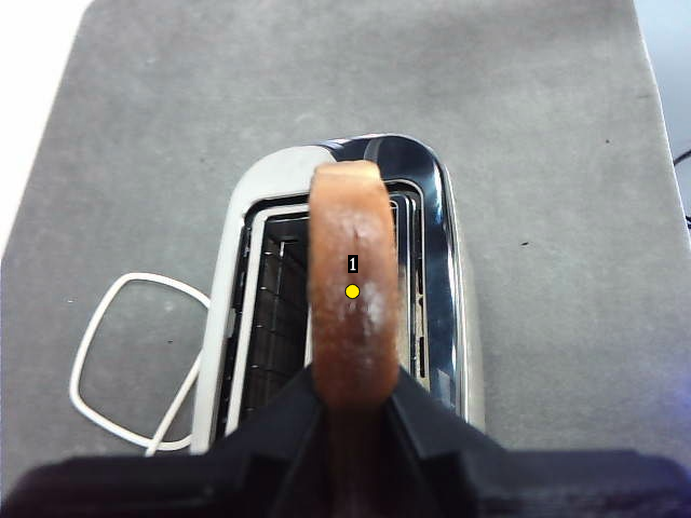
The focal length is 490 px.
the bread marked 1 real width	0.7 inches
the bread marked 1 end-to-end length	2.1 inches
